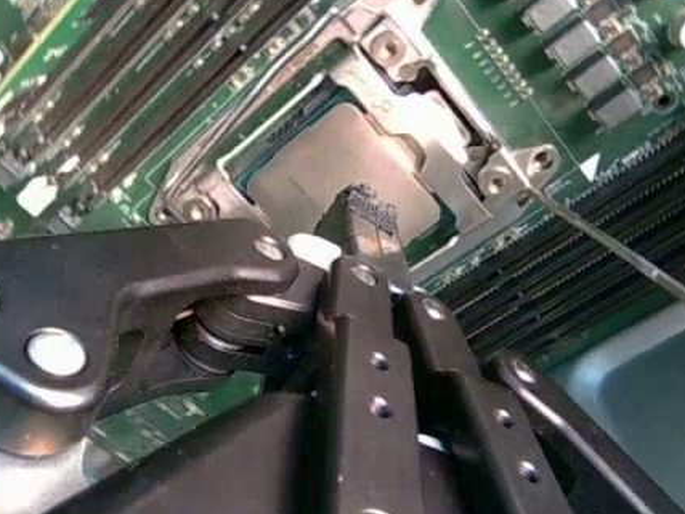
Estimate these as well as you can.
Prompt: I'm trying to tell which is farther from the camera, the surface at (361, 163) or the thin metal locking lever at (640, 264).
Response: the surface at (361, 163)

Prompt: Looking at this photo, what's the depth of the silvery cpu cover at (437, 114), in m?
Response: about 0.164 m

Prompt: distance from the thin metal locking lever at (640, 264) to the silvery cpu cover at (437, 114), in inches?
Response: about 2.4 in

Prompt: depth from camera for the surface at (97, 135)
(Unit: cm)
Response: about 17.4 cm

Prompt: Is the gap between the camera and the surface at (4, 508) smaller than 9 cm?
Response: yes

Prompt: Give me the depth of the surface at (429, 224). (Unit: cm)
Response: about 17.8 cm

